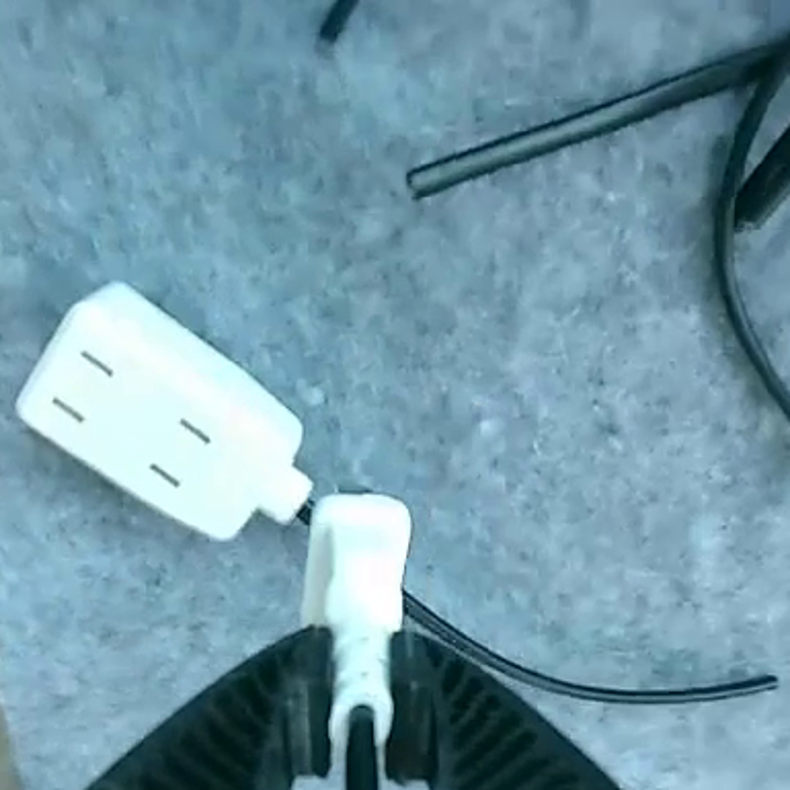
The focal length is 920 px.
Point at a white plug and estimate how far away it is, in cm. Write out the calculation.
Location: (126, 390)
Opposite edges: (54, 339), (299, 508)
Size in pixels = sqrt((299 - 54)^2 + (508 - 339)^2) = 298 px
Physical size ≈ 5.6 cm
Distance from the camera = focal length * physical size / size in pixels = 920 * 5.6 / 298 = 17.3 cm
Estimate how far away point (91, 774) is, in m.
0.24
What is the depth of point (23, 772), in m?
0.24
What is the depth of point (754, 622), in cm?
21.8
